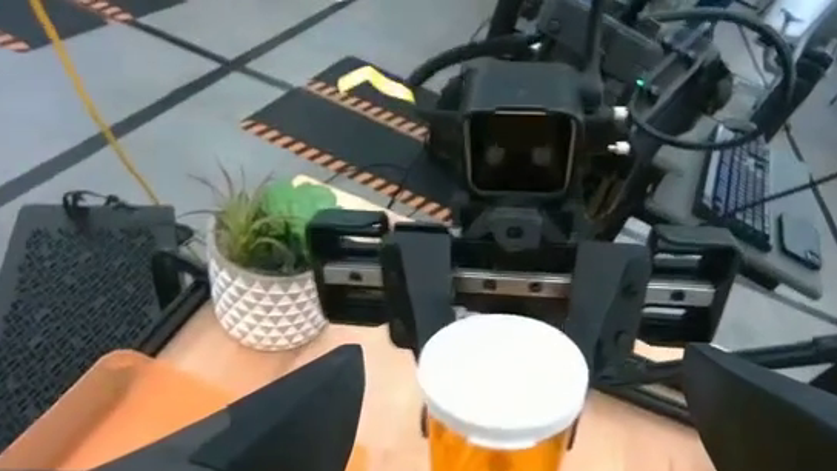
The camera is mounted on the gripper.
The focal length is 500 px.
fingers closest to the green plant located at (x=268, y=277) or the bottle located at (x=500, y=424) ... the bottle
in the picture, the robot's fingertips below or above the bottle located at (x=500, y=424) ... above
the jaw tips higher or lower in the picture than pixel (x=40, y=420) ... higher
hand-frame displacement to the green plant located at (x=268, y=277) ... 0.212 m left / 0.102 m down / 0.346 m forward
